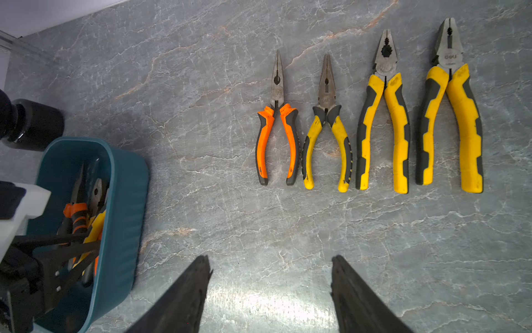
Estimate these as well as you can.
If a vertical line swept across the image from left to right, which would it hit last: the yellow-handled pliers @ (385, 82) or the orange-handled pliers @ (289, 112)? The yellow-handled pliers.
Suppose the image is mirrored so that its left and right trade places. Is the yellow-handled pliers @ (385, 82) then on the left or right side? Left.
